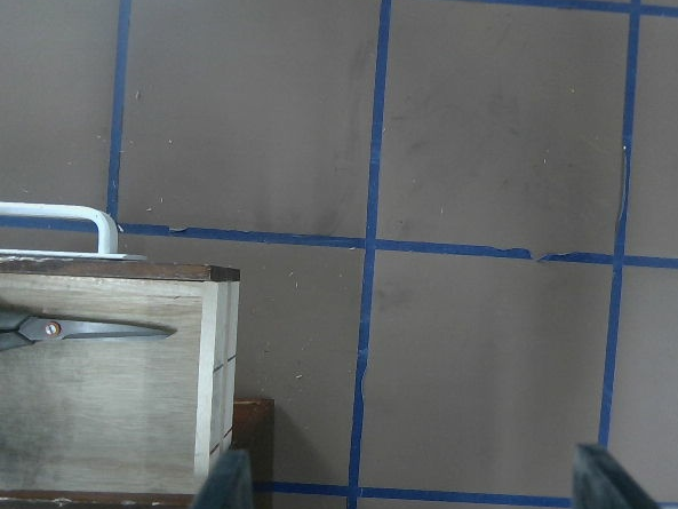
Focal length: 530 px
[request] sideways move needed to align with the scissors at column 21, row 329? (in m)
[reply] Roughly 0.254 metres left.
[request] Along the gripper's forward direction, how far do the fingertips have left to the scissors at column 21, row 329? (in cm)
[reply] I'd say 20.3 centimetres.
